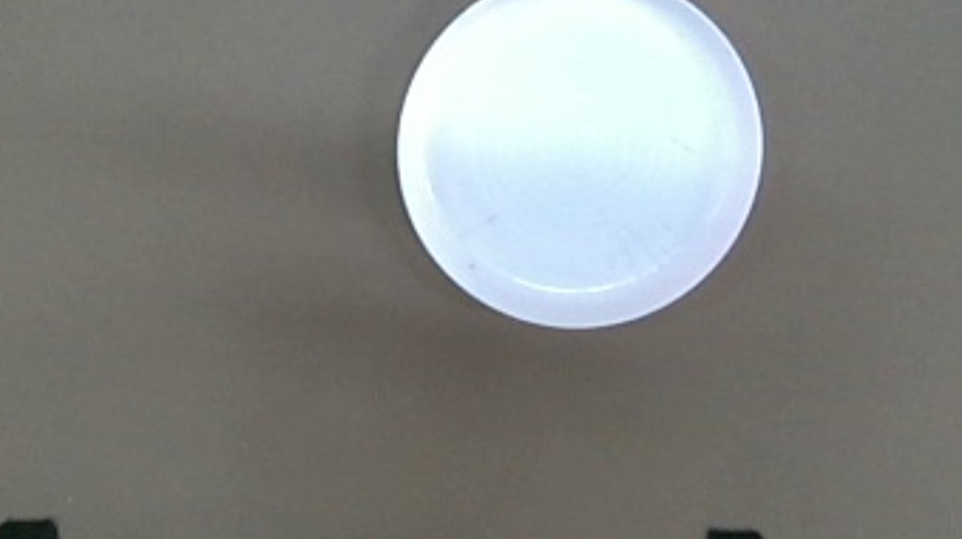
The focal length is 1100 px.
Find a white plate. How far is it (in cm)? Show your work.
Position in the image: (580, 120)
Edge pixels: (452, 276), (707, 21)
Size in pixels = sqrt((707 - 452)^2 + (276 - 21)^2) = 361 px
Physical size: about 18.4 cm
Distance = focal length * physical size / size in pixels = 1100 * 18.4 / 361 = 56.1 cm
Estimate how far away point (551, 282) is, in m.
0.583
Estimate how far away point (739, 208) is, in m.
0.565
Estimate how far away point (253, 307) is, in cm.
58.8
